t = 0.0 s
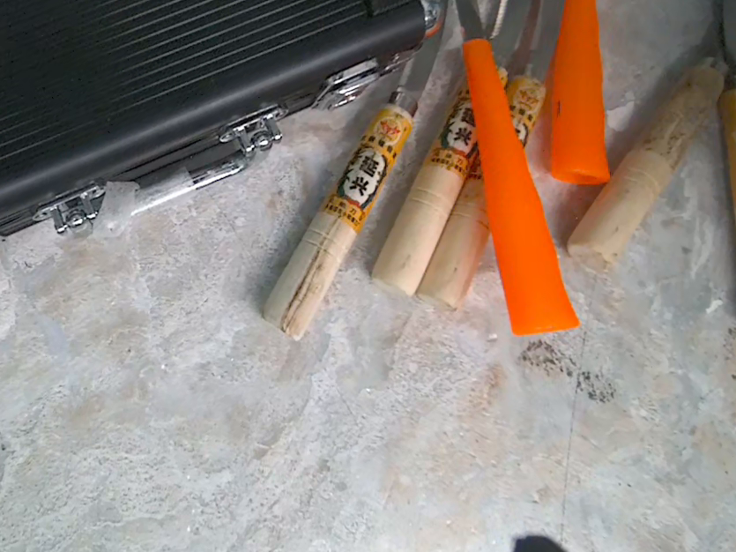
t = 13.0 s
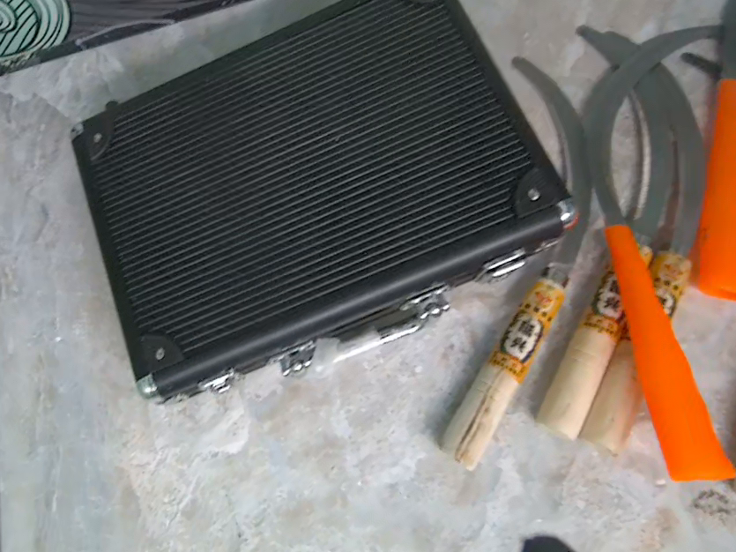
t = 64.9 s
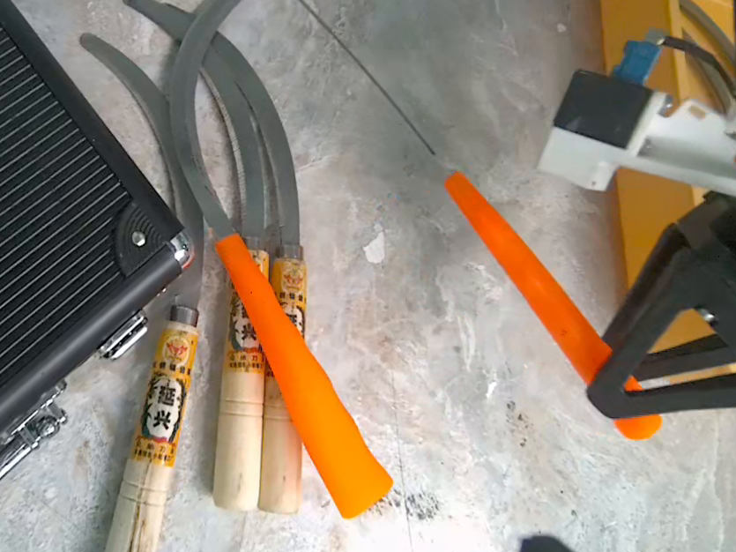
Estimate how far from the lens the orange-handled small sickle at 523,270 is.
33.4 cm
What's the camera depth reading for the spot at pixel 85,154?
24.6 cm
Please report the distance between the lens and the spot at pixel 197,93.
34.5 cm
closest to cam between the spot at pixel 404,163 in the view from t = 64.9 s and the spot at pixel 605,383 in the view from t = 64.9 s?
The spot at pixel 605,383 in the view from t = 64.9 s
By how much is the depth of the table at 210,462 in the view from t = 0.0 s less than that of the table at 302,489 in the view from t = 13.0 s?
11.4 cm
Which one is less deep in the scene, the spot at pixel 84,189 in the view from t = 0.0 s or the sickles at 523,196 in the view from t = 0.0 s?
The spot at pixel 84,189 in the view from t = 0.0 s
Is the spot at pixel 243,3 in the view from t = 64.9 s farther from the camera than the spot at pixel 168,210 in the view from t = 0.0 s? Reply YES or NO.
YES
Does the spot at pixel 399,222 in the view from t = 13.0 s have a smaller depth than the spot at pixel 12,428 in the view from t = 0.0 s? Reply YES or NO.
NO
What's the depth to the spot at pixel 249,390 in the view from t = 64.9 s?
31.5 cm
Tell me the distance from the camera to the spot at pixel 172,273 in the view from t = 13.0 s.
38.5 cm
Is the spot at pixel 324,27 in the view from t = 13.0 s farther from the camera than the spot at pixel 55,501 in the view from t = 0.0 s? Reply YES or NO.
YES
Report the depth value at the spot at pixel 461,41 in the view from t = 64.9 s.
45.1 cm
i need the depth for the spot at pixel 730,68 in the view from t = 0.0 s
39.6 cm
